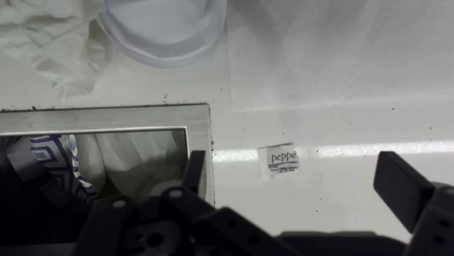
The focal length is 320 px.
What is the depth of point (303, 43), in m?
0.21
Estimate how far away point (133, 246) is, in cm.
10.5
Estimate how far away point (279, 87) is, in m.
0.22
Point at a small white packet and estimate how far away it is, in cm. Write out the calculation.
Location: (279, 160)
Edge pixels: (260, 164), (298, 157)
Apparent span = √((298 - 260)² + (164 - 157)²) = 39 px
Physical span ≈ 2.9 cm
Distance = focal length · physical span / apparent span = 320 · 2.9 / 39 = 23.8 cm
